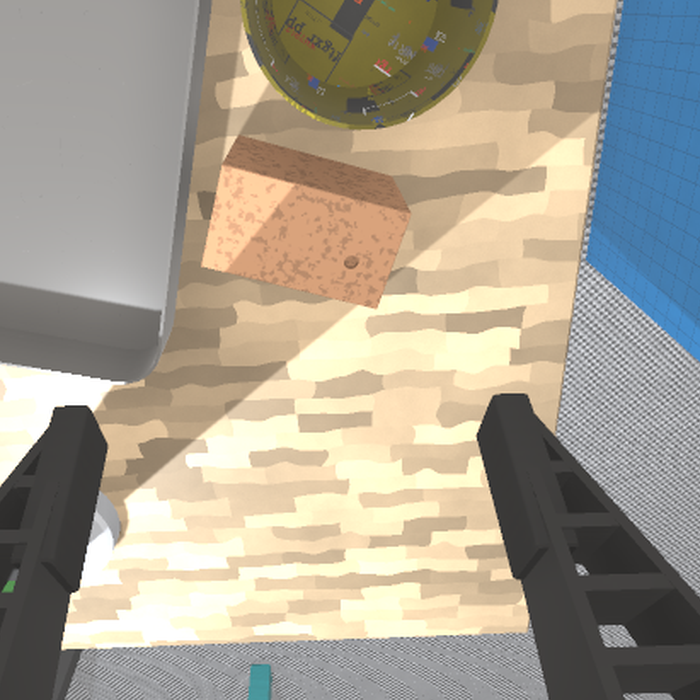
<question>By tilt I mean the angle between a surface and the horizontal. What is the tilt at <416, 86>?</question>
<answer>Approximately 85°</answer>
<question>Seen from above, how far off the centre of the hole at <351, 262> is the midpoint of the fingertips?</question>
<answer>Approximately 3 centimetres</answer>
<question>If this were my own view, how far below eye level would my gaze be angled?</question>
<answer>Approximately 60°</answer>
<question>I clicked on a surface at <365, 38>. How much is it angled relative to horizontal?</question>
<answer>Approximately 0°</answer>
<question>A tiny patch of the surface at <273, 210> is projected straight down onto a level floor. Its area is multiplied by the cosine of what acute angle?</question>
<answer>Approximately 0°</answer>
